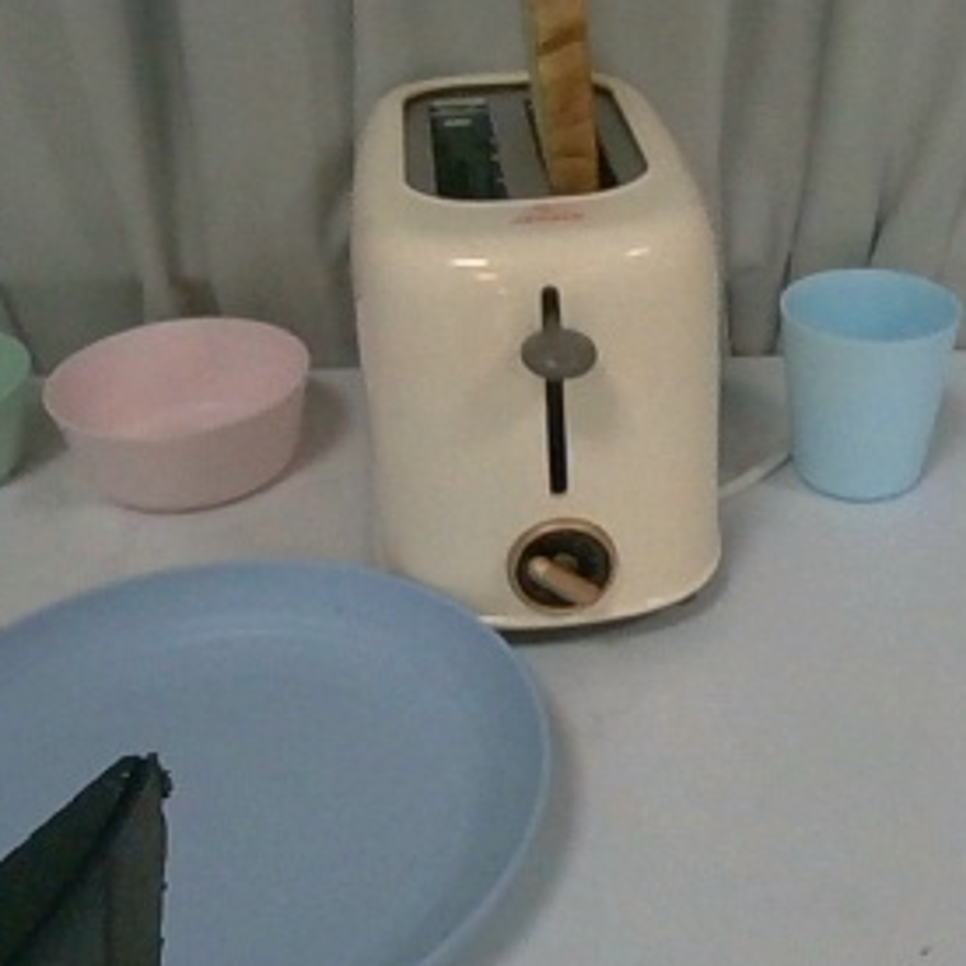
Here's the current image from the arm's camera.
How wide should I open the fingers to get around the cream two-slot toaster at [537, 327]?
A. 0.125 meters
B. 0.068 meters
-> A
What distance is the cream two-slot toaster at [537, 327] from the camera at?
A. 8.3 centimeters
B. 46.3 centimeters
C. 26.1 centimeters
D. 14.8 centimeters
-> B
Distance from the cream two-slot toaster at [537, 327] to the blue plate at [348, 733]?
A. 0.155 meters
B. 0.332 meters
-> A
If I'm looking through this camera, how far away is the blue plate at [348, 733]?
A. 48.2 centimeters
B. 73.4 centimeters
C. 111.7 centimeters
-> A
